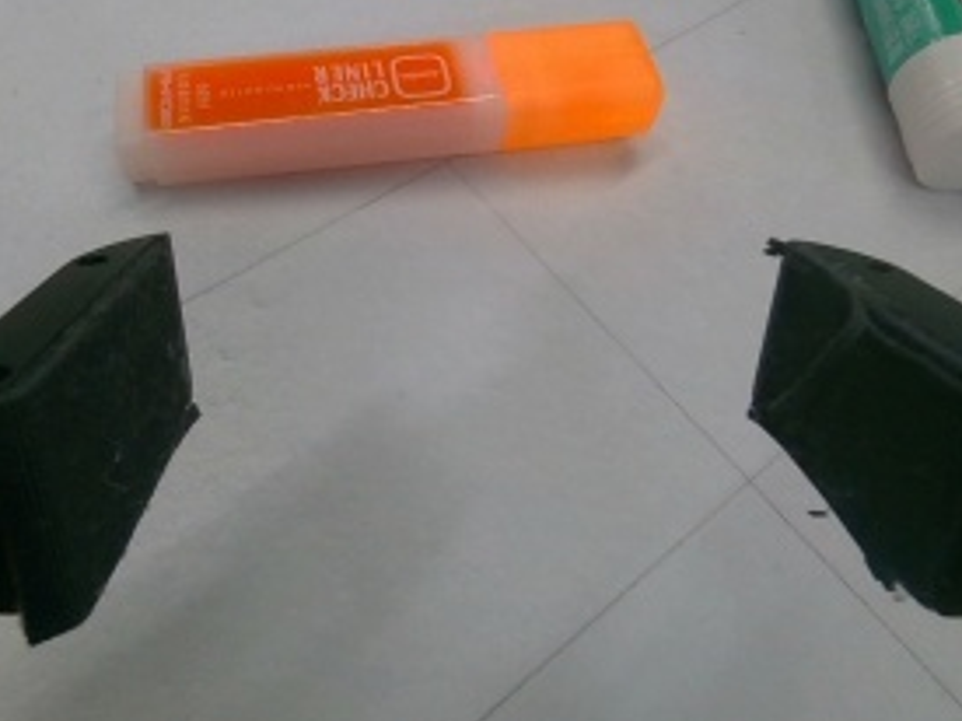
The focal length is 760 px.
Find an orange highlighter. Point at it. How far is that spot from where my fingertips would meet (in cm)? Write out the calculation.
Where the fingertips would meet: pixel (456, 320), depth ≈ 10.8 cm
Orange highlighter: pixel (393, 99), depth ≈ 15.6 cm
Ahead = object depth − fingertip depth = 15.6 − 10.8 = 4.8 cm
Right of the fingertips ≈ -1.1 cm
Down from the fingertips ≈ -4.8 cm
Total distance = √(ahead² + right² + down²) = √(4.8² + (-1.1)² + (-4.8)²) = 6.9 cm
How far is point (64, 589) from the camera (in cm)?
7.6
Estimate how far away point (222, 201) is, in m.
0.162
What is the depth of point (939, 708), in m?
0.126
